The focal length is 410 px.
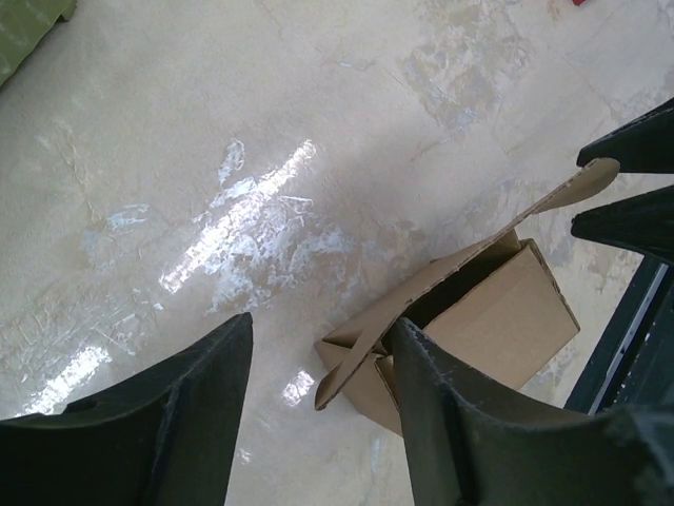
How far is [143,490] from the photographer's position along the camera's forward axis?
6.7 cm

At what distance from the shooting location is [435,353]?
0.105 meters

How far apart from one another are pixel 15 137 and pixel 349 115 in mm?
211

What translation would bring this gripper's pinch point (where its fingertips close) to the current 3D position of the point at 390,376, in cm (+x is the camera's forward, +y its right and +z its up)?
(3.1, 2.8, -2.8)

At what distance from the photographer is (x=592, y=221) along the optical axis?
0.185 metres

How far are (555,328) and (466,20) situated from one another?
0.286 meters

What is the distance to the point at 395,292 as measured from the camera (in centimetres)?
27.7

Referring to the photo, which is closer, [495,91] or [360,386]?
[360,386]

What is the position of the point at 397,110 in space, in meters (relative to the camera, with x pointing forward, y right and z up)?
(0.324, 0.042, 0.115)

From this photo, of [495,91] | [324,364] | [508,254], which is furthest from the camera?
[495,91]

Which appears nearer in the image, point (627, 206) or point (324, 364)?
point (627, 206)

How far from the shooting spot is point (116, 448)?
0.191ft

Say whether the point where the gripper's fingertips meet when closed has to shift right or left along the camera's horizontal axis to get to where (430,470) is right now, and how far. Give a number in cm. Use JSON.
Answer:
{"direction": "right", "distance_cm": 2.7}

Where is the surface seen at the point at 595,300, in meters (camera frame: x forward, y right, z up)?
(0.371, 0.230, -0.041)

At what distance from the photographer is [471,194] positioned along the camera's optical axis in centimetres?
33.8

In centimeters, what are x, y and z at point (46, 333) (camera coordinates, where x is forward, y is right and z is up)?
(22.7, -16.6, -4.3)

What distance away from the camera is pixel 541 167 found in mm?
368

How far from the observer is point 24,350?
0.223 metres

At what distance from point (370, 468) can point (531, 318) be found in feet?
0.516

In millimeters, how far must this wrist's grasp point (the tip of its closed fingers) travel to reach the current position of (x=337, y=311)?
139

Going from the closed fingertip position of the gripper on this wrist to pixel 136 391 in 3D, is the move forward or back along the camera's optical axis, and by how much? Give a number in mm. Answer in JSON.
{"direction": "back", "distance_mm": 68}

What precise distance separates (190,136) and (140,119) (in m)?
0.031

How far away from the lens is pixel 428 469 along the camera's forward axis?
9.1cm

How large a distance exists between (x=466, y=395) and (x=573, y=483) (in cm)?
3.7

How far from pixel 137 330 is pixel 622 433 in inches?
10.10

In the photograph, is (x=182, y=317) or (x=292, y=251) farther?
(x=292, y=251)

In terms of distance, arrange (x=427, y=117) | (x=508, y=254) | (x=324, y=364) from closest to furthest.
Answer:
(x=508, y=254) < (x=324, y=364) < (x=427, y=117)
